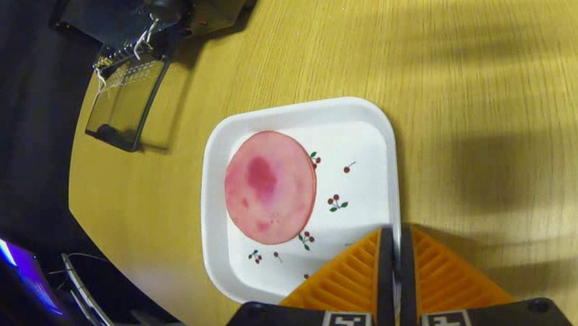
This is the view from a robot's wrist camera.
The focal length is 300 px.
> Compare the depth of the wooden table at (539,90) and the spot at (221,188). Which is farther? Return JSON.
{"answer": "spot at (221,188)"}
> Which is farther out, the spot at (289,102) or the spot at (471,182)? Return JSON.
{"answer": "spot at (289,102)"}
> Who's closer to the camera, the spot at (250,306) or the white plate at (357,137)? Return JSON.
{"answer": "spot at (250,306)"}
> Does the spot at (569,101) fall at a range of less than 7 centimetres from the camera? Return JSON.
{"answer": false}
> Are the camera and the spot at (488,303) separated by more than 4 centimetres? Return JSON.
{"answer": true}
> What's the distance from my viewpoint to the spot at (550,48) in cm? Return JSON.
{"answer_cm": 11.4}
